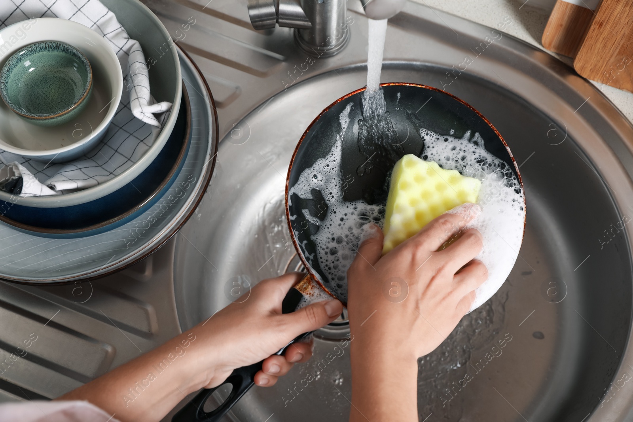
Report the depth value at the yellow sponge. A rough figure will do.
443 mm
